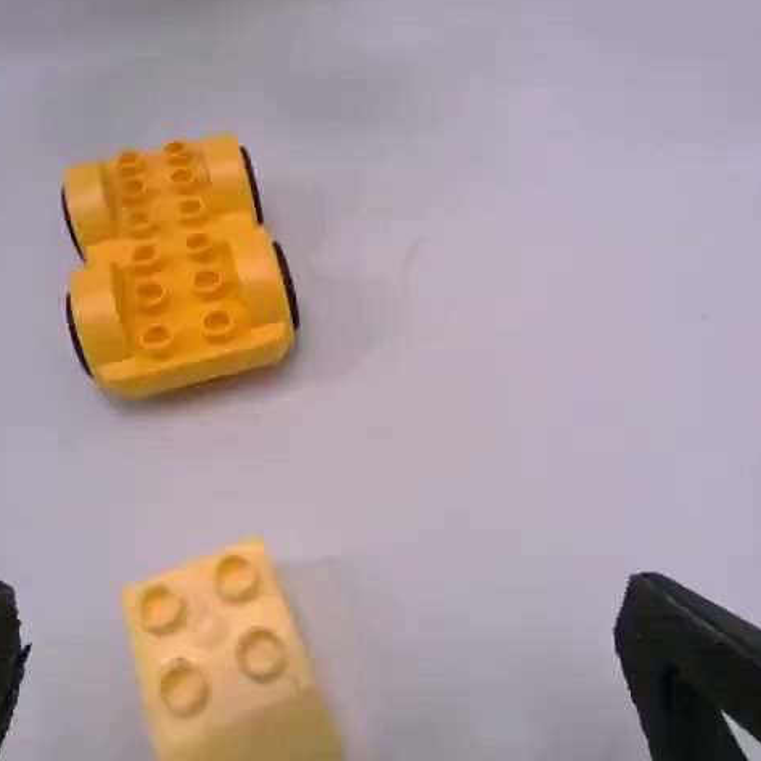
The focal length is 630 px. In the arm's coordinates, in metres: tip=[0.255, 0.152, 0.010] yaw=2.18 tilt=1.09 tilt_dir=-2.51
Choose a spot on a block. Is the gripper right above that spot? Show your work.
Block: at (222, 655)
Going straight down, the gripper lands at: (333, 684)
Gap right in the picture ≈ -0.021 m
Gap up in the picture ≈ 0.001 m
Picture right, in the arm's axes = (cos(yaw), sin(yaw)) = (cos(2.18), sin(2.18)) = (-0.572, 0.820)
Picture up, in the arm's axes = (-sin(yaw), cos(yaw)) = (-0.820, -0.572)
Move = gap right * picture right + gap up * picture up = -0.021 * (-0.572, 0.820) + 0.001 * (-0.820, -0.572) = (0.011, -0.018) m
Goal = tip + move = (0.255, 0.152) + (0.011, -0.018) = (0.266, 0.134) m
Distance to move = sqrt(0.011^2 + (-0.018)^2) = 0.021 m
Lined up (within 0.02 m)? 0.021 >= 0.02, so no
